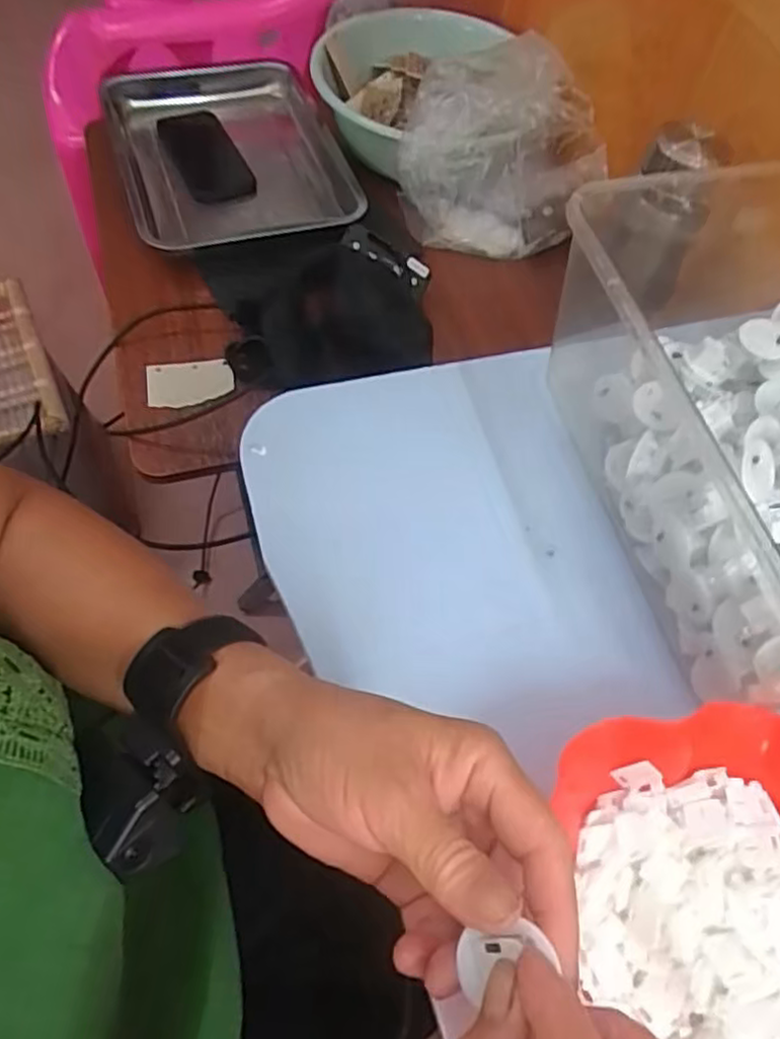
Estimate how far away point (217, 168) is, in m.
0.808
